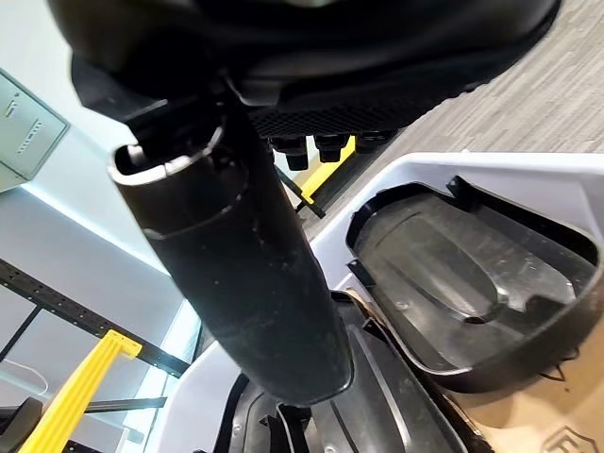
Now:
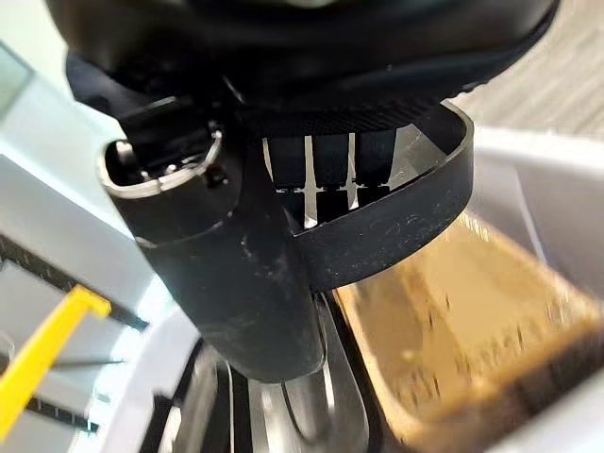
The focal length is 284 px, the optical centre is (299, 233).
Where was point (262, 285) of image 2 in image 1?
on the gripper
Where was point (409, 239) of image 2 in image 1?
moved
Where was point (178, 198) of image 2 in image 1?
on the gripper
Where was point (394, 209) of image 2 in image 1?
moved
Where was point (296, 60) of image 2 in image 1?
on the gripper
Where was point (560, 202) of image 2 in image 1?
out of view
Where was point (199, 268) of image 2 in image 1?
on the gripper
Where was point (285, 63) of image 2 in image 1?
on the gripper
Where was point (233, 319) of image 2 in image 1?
on the gripper
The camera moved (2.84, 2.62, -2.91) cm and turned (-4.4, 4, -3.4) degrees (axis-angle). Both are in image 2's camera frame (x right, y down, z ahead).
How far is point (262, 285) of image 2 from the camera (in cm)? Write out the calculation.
Match in image 1: it moves with the camera, so can't triangulate
Estimated depth ≈ 6.9 cm
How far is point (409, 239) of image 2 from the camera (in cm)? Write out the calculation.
Match in image 1: it moved, so can't triangulate
Estimated depth ≈ 8.7 cm
